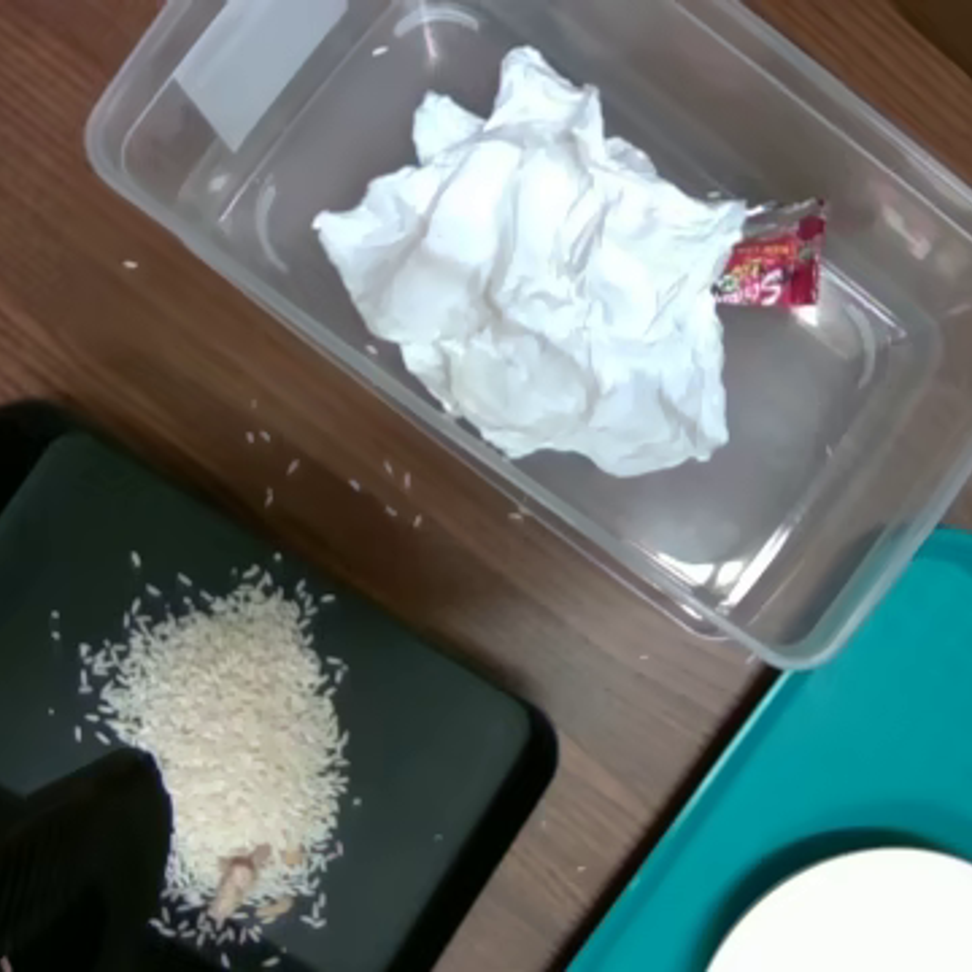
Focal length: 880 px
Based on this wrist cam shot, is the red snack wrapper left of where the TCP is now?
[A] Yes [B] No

B

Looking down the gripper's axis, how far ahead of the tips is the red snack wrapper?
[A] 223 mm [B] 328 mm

B

